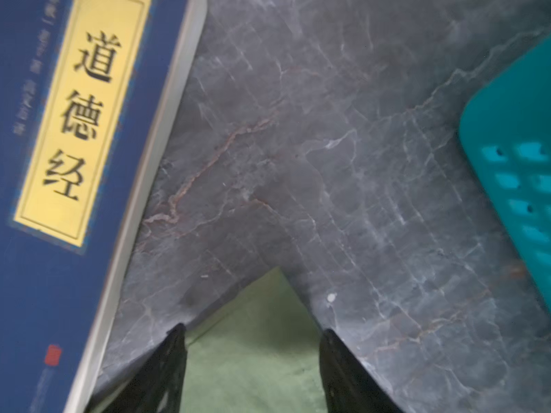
To centre the teal plastic basket seen at (528, 129) in the photo, should the teal plastic basket seen at (528, 129) be slid right or left, as seen from the camera?
Left.

Where should a robot be, right or left of the yellow label seen at (106, 23), to push it away from the side edge of the picture it's nearest?
Left.

